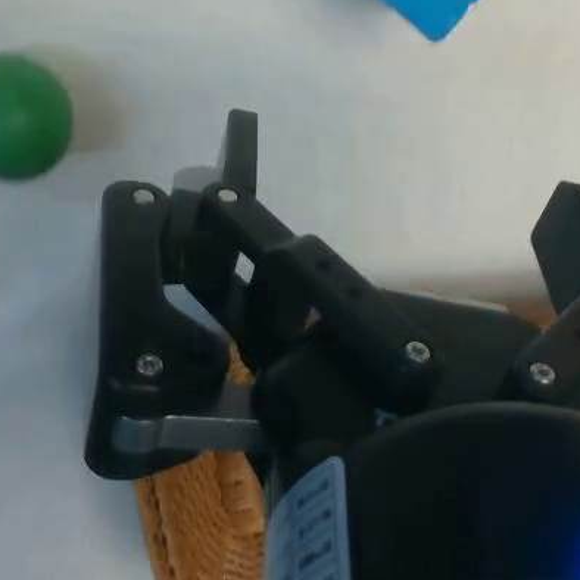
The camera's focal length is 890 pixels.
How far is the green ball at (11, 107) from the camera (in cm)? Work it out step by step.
Actual span ≈ 4.3 cm
Opposite edges: (11, 53), (11, 178)
Span in pixels = 178 − 53 = 125 px
Distance from the camera = focal length × actual span ÷ span in pixels = 890 × 4.3 ÷ 125 = 30.6 cm
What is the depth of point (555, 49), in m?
0.35
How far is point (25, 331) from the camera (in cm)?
40.6
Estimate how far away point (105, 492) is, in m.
0.47
